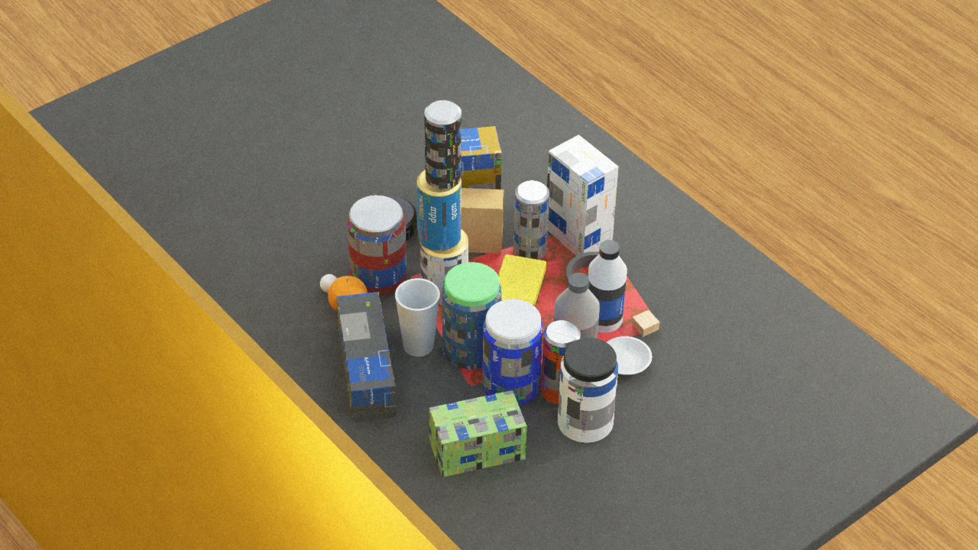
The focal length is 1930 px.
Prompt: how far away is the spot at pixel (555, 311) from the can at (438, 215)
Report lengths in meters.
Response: 0.2

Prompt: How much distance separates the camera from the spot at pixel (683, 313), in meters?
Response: 3.0

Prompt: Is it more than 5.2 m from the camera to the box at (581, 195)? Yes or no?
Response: no

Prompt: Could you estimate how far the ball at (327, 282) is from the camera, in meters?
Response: 3.0

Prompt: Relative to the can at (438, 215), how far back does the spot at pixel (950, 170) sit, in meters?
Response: 1.7

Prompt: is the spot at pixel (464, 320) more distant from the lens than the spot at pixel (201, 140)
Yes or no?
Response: no

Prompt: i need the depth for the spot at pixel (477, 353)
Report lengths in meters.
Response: 2.9

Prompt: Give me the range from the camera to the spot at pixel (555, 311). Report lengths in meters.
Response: 2.8

